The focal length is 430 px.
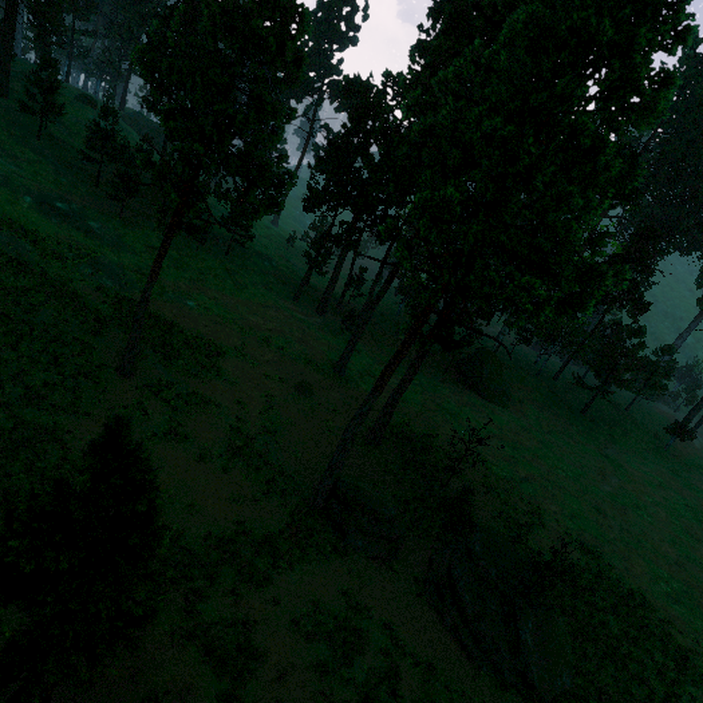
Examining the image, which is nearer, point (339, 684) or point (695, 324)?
point (339, 684)

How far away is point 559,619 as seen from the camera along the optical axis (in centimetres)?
2335

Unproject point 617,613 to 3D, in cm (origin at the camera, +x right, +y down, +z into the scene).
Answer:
(1615, 1595, 2772)

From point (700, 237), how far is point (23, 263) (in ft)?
304

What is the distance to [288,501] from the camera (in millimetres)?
23952

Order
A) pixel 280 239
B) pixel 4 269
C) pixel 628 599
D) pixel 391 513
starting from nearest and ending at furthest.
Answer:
pixel 391 513 → pixel 4 269 → pixel 628 599 → pixel 280 239

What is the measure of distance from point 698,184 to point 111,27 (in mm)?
97394

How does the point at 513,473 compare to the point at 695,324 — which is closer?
the point at 513,473

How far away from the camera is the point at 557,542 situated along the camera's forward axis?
32.0 meters

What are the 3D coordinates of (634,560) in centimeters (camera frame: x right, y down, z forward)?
(2141, 1585, 3457)

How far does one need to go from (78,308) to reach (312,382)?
726 inches

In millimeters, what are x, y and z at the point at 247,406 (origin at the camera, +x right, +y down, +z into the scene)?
(-7248, 3708, 29167)

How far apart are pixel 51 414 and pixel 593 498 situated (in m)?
44.0

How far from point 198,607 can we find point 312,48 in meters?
79.0

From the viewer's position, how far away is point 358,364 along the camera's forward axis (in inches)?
1807

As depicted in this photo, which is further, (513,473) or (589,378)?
(589,378)

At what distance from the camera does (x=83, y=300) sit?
2816 centimetres

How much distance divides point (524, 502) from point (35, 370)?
34.6m

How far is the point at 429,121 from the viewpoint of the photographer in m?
19.1

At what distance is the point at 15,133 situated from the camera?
4193 cm

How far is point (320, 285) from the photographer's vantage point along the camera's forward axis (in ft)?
220

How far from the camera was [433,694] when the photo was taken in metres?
18.1

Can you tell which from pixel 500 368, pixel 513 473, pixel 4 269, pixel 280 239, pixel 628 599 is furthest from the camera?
pixel 280 239
